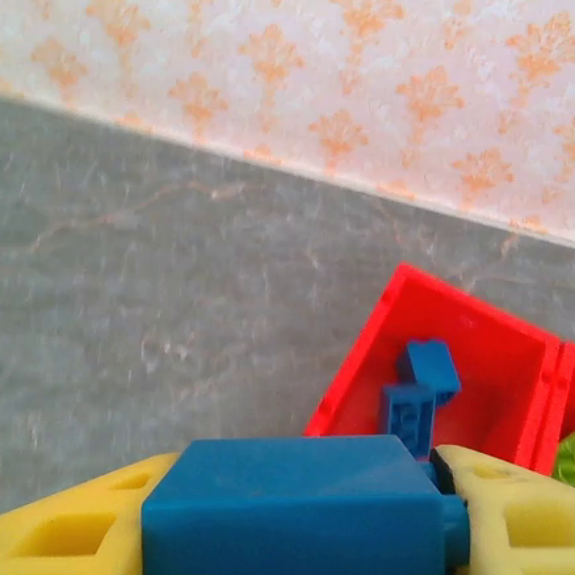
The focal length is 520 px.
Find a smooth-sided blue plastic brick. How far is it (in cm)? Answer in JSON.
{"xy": [424, 364], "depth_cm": 36.6}
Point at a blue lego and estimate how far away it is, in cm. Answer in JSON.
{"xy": [305, 519], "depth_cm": 6.5}
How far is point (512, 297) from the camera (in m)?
0.457
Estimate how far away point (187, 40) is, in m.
0.455
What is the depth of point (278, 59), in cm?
45.2
